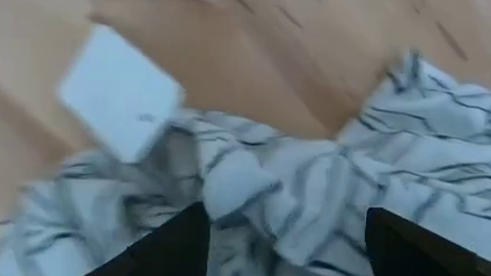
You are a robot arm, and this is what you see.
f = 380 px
Horizontal and vertical move so the jaws point at the white tag? Reply in plain English.
Answer:
5.9 centimetres to the left and 3.0 centimetres up to line up with the white tag.
If the hand keeps moving straight where it points, how far until the fingertips are level with the white tag? Tell me briefly.
Answer:
Roughly 4.0 centimetres ahead of the tips.
